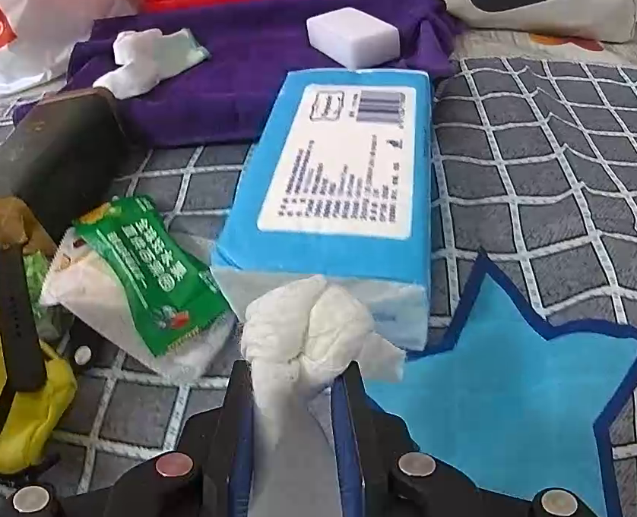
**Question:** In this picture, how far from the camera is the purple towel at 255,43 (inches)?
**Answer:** 17.1 in

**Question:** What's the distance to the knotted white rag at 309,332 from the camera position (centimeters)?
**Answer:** 11.6 cm

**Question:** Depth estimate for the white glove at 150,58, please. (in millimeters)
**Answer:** 390 mm

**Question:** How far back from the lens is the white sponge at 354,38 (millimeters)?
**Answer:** 356 mm

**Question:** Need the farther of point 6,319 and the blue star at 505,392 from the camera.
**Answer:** point 6,319

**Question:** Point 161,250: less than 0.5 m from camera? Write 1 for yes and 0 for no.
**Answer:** 1

